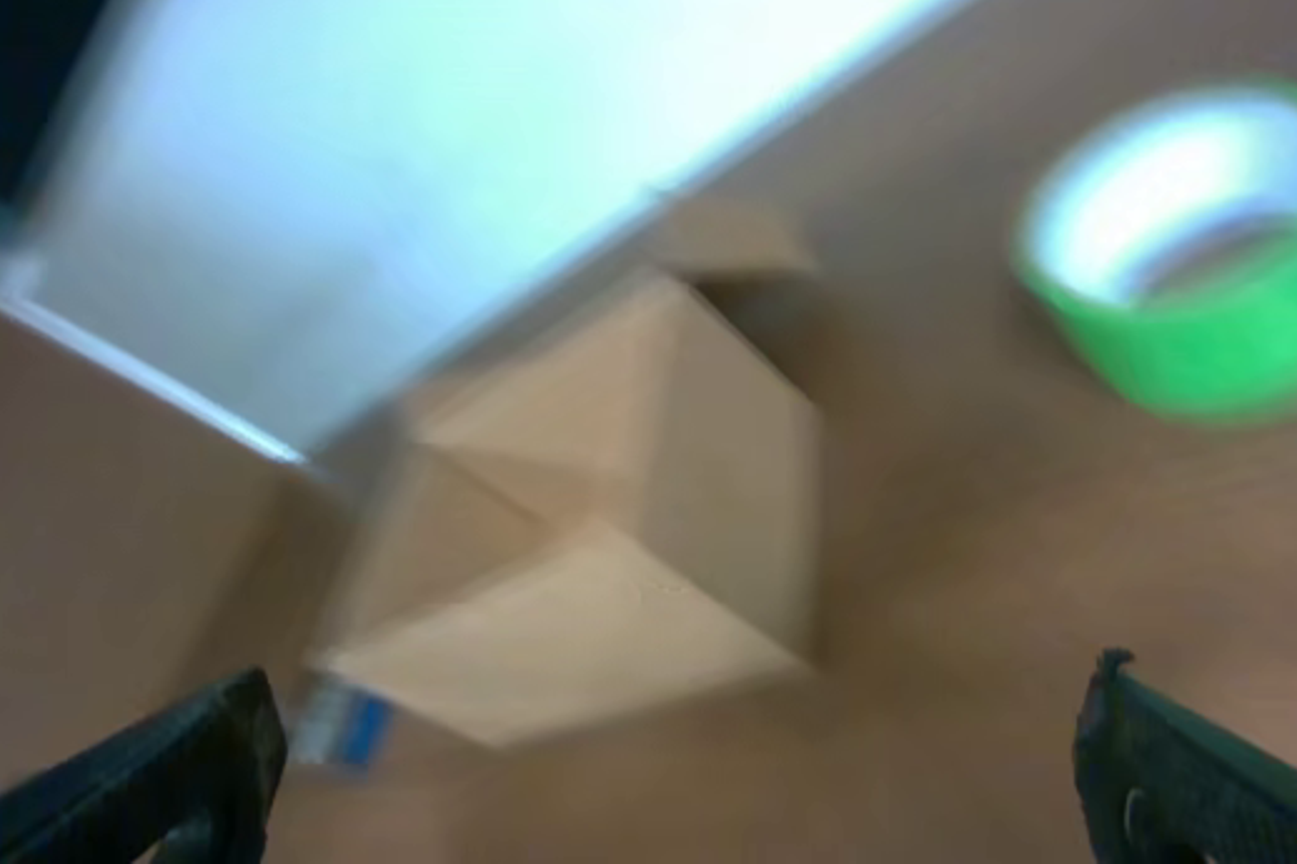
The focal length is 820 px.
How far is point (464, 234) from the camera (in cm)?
76.6
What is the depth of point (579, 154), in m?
0.683
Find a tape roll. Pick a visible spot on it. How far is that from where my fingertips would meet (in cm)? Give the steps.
Where the fingertips would meet: pixel (679, 708), depth ~ 9.5 cm
Tape roll: pixel (1230, 164), depth ~ 26.5 cm
Ahead = object depth - fingertip depth = 26.5 - 9.5 = 17.0 cm
Right of the fingertips ~ 18.1 cm
Down from the fingertips ~ -11.6 cm
Straight-line distance = sqrt(ahead**2 + right**2 + down**2) = sqrt(17.0**2 + 18.1**2 + (-11.6)**2) = 27.4 cm
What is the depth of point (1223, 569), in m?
0.222
